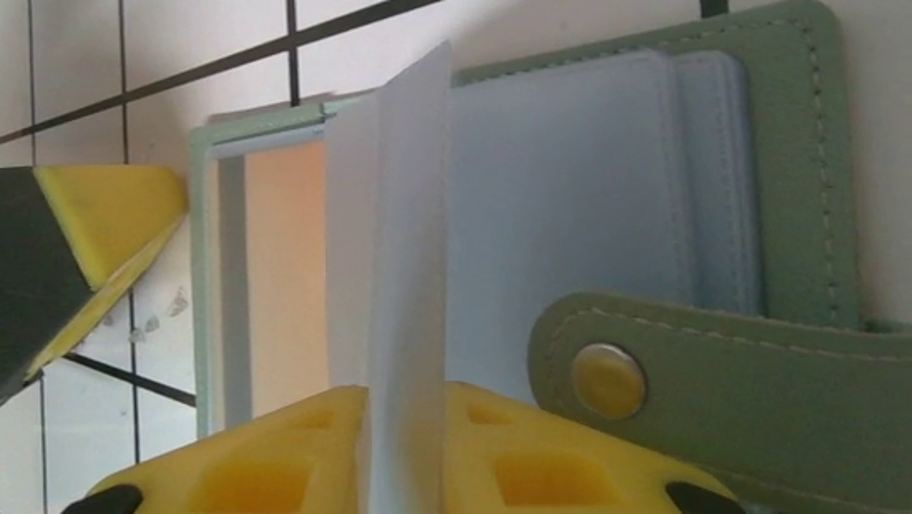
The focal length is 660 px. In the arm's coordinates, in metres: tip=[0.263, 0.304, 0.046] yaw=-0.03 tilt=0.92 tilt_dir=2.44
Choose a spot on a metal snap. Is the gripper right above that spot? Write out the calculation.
Metal snap: pixel (610, 381)
Spot straight below the gripper: (516, 380)
Error right in the picture ≈ 0.026 m
Error up in the picture ≈ 0.007 m
Picture right, in the arm's axes = (cos(yaw), sin(yaw)) = (cos(-0.03), sin(-0.03)) = (1.000, -0.030)
Picture up, in the arm's axes = (-sin(yaw), cos(yaw)) = (0.030, 1.000)
Move = error right × picture right + error up × picture up = 0.026 × (1.000, -0.030) + 0.007 × (0.030, 1.000) = (0.026, 0.006) m
New position = tip + move = (0.263, 0.304) + (0.026, 0.006) = (0.289, 0.310) m
Distance to move = √(0.026² + 0.006²) = 0.027 m
Lined up (within 0.02 m)? 0.027 ≥ 0.02, so no
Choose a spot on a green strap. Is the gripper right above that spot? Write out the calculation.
Green strap: pixel (753, 383)
Spot straight below the gripper: (516, 380)
Error right in the picture ≈ 0.041 m
Error up in the picture ≈ 0.008 m
Picture right, in the arm's axes = (cos(yaw), sin(yaw)) = (cos(-0.03), sin(-0.03)) = (1.000, -0.030)
Picture up, in the arm's axes = (-sin(yaw), cos(yaw)) = (0.030, 1.000)
Move = error right × picture right + error up × picture up = 0.041 × (1.000, -0.030) + 0.008 × (0.030, 1.000) = (0.041, 0.007) m
New position = tip + move = (0.263, 0.304) + (0.041, 0.007) = (0.304, 0.311) m
Distance to move = √(0.041² + 0.007²) = 0.042 m
Lined up (within 0.02 m)? 0.042 ≥ 0.02, so no
